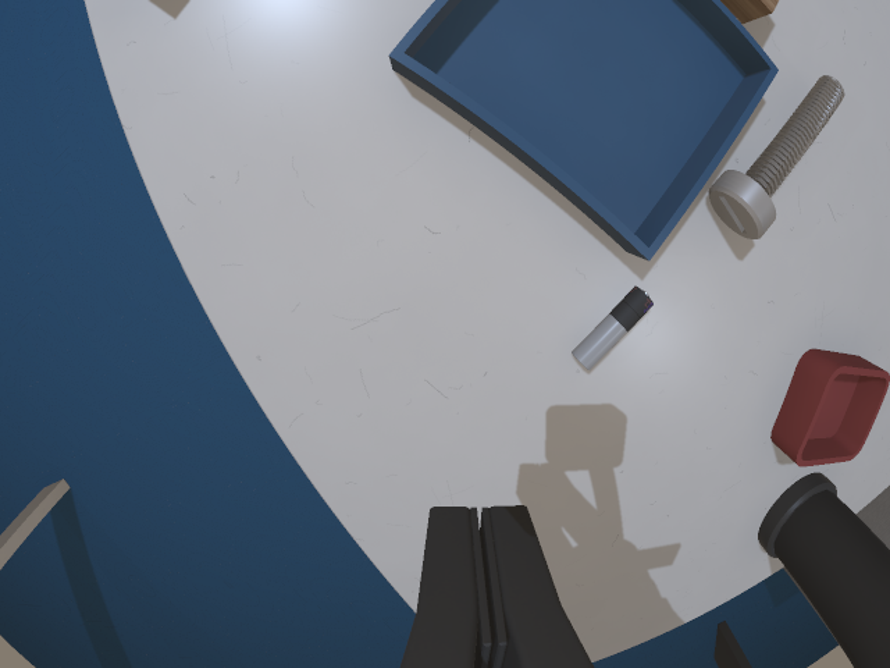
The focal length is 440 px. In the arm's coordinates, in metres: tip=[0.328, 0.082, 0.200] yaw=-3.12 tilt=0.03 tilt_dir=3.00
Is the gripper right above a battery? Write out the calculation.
Battery: pixel (612, 327)
Going straight down, the gripper lands at: (447, 340)
Error right in the image ≈ 0.084 m
Error up in the image ≈ 0.011 m
Image right, in the arm's axes = (cos(yaw), sin(yaw)) = (cos(-3.12), sin(-3.12)) = (-1.000, -0.022)
Image up, in the arm's axes = (-sin(yaw), cos(yaw)) = (0.022, -1.000)
Move = error right × image right + error up × image up = 0.084 × (-1.000, -0.022) + 0.011 × (0.022, -1.000) = (-0.084, -0.013) m
Target = tip + move = (0.328, 0.082) + (-0.084, -0.013) = (0.244, 0.069) m
Length of the move = √((-0.084)² + (-0.013)²) = 0.085 m
Lined up (within 0.02 m)? 0.085 ≥ 0.02, so no
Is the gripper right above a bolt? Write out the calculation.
Bolt: pixel (775, 163)
Going straight down, the gripper lands at: (447, 340)
Error right in the image ≈ 0.171 m
Error up in the image ≈ 0.107 m
Image right, in the arm's axes = (cos(yaw), sin(yaw)) = (cos(-3.12), sin(-3.12)) = (-1.000, -0.022)
Image up, in the arm's axes = (-sin(yaw), cos(yaw)) = (0.022, -1.000)
Move = error right × image right + error up × image up = 0.171 × (-1.000, -0.022) + 0.107 × (0.022, -1.000) = (-0.169, -0.111) m
Target = tip + move = (0.328, 0.082) + (-0.169, -0.111) = (0.159, -0.029) m
Length of the move = √((-0.169)² + (-0.111)²) = 0.202 m
Lined up (within 0.02 m)? 0.202 ≥ 0.02, so no
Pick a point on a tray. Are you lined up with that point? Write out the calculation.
Tray: pixel (598, 96)
Going straight down, the gripper lands at: (447, 340)
Error right in the image ≈ 0.073 m
Error up in the image ≈ 0.127 m
Image right, in the arm's axes = (cos(yaw), sin(yaw)) = (cos(-3.12), sin(-3.12)) = (-1.000, -0.022)
Image up, in the arm's axes = (-sin(yaw), cos(yaw)) = (0.022, -1.000)
Move = error right × image right + error up × image up = 0.073 × (-1.000, -0.022) + 0.127 × (0.022, -1.000) = (-0.070, -0.129) m
Target = tip + move = (0.328, 0.082) + (-0.070, -0.129) = (0.258, -0.047) m
Length of the move = √((-0.070)² + (-0.129)²) = 0.147 m
Lined up (within 0.02 m)? 0.147 ≥ 0.02, so no
